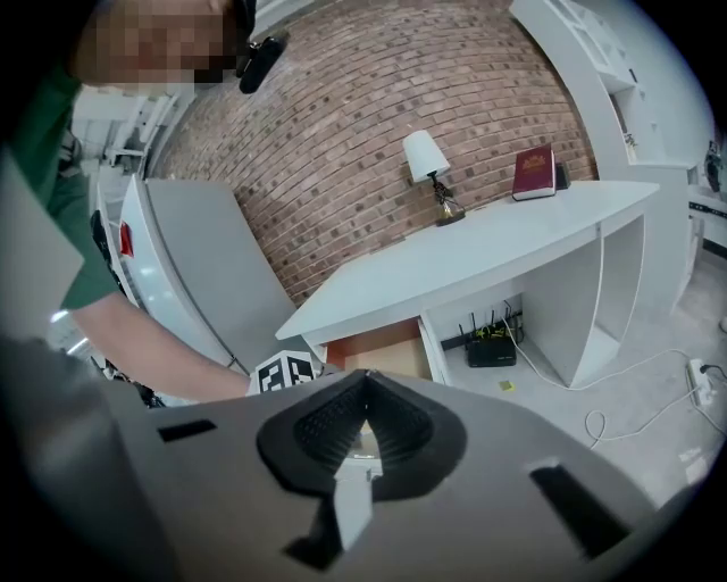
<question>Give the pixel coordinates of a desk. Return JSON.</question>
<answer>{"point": [476, 244]}</answer>
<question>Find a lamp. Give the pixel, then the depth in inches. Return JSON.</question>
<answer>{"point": [429, 168], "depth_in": 21.0}</answer>
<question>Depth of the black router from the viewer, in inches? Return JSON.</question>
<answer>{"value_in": 30.5}</answer>
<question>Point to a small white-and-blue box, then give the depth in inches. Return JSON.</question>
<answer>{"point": null, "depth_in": null}</answer>
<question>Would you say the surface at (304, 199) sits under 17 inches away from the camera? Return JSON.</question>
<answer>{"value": false}</answer>
